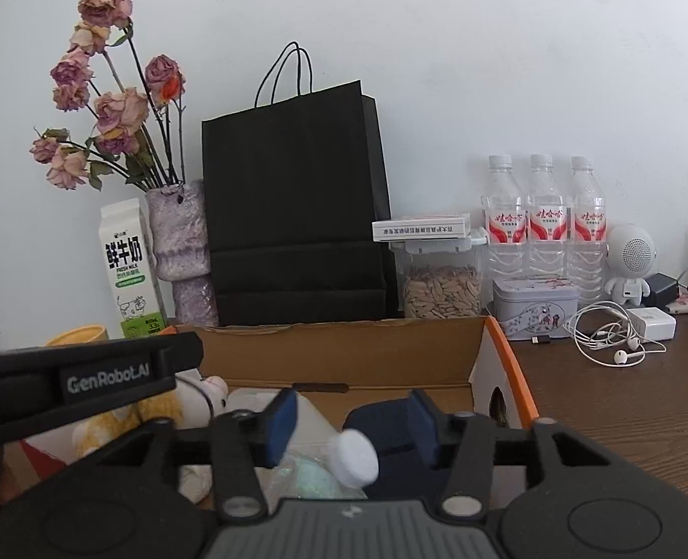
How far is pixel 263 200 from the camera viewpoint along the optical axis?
496 millimetres

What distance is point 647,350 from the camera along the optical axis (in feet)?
1.066

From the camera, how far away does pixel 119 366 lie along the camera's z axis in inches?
3.83

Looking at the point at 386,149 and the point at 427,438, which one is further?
the point at 386,149

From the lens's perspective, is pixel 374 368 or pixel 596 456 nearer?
pixel 596 456

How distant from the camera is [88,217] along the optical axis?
29.01 inches

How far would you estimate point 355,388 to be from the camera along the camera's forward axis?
1.166ft

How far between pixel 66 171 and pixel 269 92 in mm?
350

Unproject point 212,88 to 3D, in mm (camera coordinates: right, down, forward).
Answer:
(-236, -346, 584)

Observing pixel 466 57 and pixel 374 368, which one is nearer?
pixel 374 368

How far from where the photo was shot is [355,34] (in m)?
0.504

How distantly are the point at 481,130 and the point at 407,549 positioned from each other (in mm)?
556

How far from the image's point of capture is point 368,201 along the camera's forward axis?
450 millimetres

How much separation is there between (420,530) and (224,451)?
0.147ft

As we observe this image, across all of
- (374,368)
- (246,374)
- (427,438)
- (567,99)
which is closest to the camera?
(427,438)

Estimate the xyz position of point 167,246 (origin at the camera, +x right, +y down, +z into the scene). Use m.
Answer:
(-0.271, -0.054, 0.533)

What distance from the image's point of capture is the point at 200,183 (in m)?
0.529

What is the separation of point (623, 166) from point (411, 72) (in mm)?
358

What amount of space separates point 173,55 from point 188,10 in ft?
0.332

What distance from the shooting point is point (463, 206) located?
1.744 ft

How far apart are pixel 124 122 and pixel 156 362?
0.468 m

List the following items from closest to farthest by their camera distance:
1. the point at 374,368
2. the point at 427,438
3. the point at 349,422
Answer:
the point at 427,438 < the point at 349,422 < the point at 374,368

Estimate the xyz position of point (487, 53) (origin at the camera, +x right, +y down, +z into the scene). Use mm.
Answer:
(212, -346, 461)
